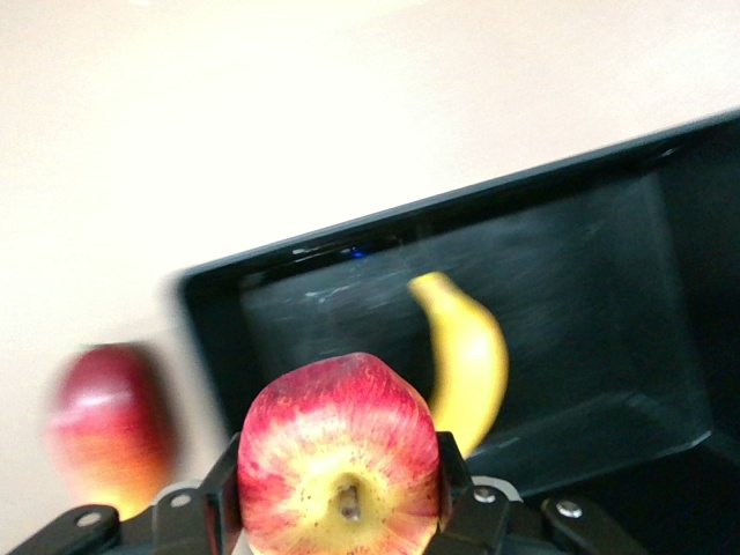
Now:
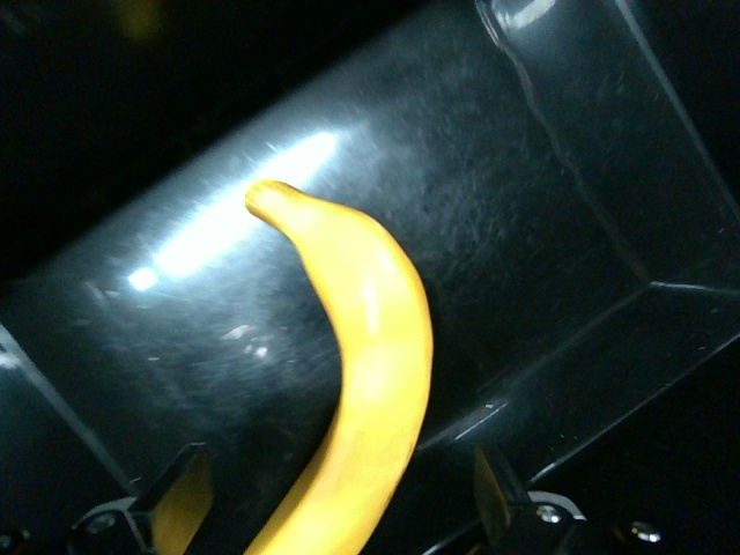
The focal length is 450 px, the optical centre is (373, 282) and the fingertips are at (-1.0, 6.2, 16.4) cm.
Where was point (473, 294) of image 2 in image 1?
[526, 371]
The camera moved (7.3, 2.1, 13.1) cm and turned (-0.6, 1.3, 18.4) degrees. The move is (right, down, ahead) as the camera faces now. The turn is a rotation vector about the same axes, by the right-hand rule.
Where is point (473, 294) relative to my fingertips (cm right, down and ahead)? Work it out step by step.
Match in image 1: (526, 371)
Lens distortion: small
Corrected for the turn = (526, 371) rotated by (0.6, -1.3, -18.4) degrees = (534, 315)
Parallax in x = 534 − 473 = 61 px
Pixels from centre = 534 − 373 = 161 px
Depth = (focal length × move right − pixels from centre × move ahead) / parallax = (450 × 7.3 − 161 × 13.1) / 61 = (3285 − 2109.1) / 61 = 1175.9 / 61 = 19.3 cm
Right of the camera = (x − centre x) × depth / focal length = (473 − 373) × 19.3 / 450 = 4.3 cm
Down from the camera = (y − centre y) × depth / focal length = (294 − 282) × 19.3 / 450 = 0.5 cm
Offset = (right, down, depth) − fingertips = (4.3, 0.5, 19.3) − (-1.0, 6.2, 16.4) = (5.3, -5.7, 2.9) cm
Between the fingers? no
